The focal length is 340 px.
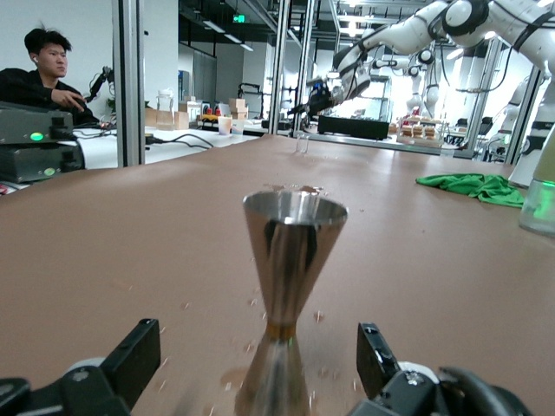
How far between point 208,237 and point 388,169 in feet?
2.676

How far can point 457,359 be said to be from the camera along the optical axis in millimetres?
237

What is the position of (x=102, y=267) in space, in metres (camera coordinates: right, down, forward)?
(-0.165, 0.052, 0.310)

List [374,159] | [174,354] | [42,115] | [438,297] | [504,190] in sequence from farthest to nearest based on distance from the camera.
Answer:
[374,159] > [504,190] > [42,115] > [438,297] > [174,354]

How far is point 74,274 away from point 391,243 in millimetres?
363

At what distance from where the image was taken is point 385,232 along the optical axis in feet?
1.594

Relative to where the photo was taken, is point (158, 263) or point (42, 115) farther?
point (42, 115)

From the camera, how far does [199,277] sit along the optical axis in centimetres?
31.0

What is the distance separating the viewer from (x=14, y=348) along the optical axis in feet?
0.675

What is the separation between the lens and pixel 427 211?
0.623 m

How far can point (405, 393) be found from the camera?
0.097m

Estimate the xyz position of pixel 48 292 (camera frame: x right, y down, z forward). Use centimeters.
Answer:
(-18.4, 6.4, 26.5)

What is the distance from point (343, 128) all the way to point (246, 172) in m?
1.677

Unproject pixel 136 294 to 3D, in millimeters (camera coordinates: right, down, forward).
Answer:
(-118, 68, 274)

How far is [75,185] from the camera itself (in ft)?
1.752

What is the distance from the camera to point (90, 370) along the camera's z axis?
0.350ft

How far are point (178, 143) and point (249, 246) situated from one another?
0.967 meters

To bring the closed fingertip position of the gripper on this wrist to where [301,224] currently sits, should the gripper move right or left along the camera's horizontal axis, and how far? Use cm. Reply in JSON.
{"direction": "right", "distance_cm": 1.8}

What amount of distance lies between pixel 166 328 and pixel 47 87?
5.768 feet

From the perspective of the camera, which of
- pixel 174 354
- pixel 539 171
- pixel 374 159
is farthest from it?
pixel 374 159

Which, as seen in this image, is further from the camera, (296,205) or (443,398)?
(296,205)

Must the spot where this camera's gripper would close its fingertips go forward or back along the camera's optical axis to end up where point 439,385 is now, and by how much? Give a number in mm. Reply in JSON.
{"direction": "back", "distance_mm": 57}

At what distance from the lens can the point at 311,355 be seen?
226 mm

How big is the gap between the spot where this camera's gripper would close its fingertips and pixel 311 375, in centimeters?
6.8

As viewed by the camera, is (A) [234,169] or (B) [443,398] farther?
(A) [234,169]

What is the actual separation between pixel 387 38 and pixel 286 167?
1.953ft

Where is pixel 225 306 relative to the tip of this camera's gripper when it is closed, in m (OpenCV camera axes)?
(-0.034, 0.014, 0.106)
